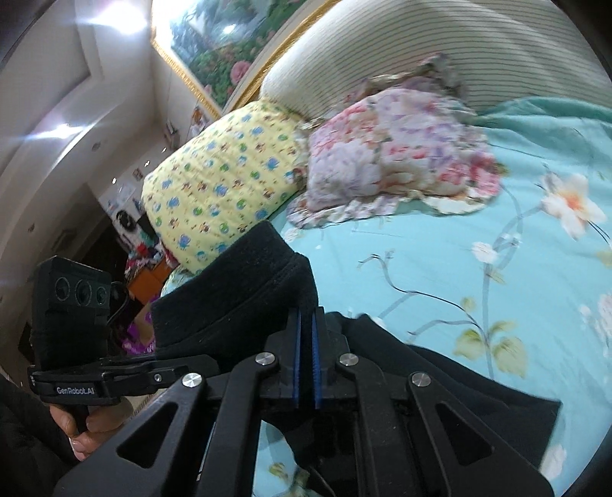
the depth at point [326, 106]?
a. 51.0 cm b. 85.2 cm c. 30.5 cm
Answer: a. 51.0 cm
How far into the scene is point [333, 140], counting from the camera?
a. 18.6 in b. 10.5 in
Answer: a. 18.6 in
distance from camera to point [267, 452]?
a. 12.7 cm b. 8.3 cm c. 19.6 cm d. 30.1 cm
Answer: c. 19.6 cm
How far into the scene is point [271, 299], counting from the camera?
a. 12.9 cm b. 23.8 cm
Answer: a. 12.9 cm
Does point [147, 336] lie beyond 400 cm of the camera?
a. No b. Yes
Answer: a. No
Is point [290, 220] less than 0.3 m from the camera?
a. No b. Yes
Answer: a. No
